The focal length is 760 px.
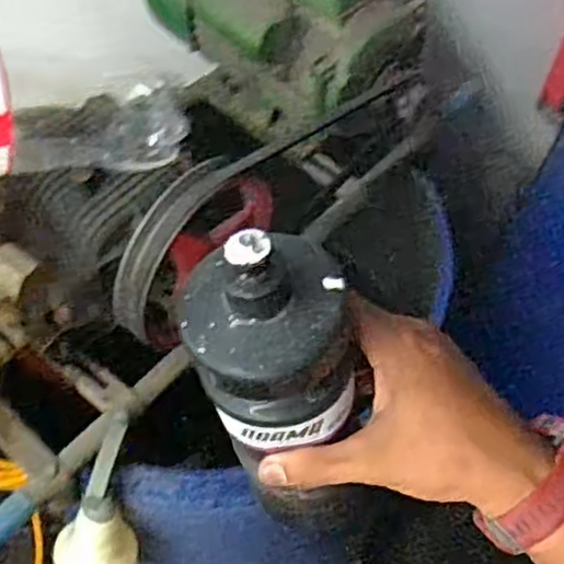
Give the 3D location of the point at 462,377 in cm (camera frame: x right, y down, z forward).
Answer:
(9.5, 5.1, 40.0)

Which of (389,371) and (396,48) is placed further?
(396,48)

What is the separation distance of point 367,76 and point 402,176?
0.400 feet

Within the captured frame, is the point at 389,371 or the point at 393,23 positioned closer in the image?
the point at 389,371

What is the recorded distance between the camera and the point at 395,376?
0.40 m

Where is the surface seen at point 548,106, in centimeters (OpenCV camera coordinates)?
(44.4, -28.8, 133.6)

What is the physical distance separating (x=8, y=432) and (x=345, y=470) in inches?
17.32

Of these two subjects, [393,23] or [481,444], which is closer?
[481,444]

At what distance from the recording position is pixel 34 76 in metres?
1.15

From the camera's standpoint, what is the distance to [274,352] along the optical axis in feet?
1.13

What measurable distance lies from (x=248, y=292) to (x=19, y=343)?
0.36 meters

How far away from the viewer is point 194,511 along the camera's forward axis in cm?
143.7

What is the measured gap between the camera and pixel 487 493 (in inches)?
14.97

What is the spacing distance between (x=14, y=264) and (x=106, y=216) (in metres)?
0.14

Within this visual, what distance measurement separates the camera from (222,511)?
143.3 centimetres

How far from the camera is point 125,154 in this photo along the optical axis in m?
0.68

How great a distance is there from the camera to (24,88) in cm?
114.4

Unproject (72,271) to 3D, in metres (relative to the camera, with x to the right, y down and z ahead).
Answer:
(-0.187, -0.009, 0.674)

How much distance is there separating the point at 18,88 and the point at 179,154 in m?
0.56

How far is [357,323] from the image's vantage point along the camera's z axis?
1.348 ft

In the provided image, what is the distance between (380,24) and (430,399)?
54.7 cm
